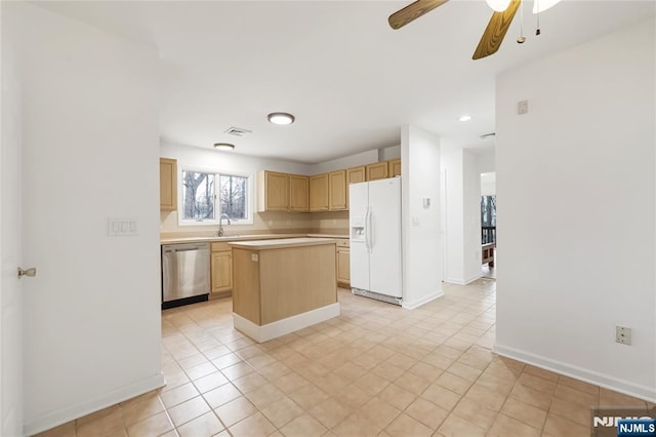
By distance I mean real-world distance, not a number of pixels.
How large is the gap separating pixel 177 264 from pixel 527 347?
429 centimetres

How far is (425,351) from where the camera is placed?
8.45ft

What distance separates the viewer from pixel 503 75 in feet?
8.17

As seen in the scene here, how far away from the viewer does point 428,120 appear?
12.2ft

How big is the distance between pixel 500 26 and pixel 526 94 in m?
1.33

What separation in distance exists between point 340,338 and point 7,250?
2.52m

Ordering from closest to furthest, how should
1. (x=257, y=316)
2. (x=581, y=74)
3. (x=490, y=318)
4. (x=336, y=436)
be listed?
(x=336, y=436) < (x=581, y=74) < (x=257, y=316) < (x=490, y=318)

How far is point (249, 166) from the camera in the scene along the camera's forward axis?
5621 millimetres

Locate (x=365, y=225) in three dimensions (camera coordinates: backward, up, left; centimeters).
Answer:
(-430, -10, -58)

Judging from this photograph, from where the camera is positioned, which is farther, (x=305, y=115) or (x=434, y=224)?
(x=434, y=224)

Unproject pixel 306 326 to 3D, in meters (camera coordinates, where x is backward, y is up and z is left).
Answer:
(-3.17, -1.24, 0.24)

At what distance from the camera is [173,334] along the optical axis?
3029 millimetres

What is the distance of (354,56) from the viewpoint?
7.34 ft

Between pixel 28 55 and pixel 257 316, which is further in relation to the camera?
pixel 257 316

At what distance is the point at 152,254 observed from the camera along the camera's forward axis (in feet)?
6.75

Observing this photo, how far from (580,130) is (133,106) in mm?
3341

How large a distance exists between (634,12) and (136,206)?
11.9 ft

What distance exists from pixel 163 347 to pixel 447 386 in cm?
260

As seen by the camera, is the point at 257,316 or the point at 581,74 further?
the point at 257,316

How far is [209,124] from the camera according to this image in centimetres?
377

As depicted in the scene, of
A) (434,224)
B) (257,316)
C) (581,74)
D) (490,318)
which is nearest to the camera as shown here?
(581,74)

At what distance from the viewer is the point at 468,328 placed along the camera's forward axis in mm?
3094

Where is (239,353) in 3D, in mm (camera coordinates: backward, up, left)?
(-2572, -1253, 824)
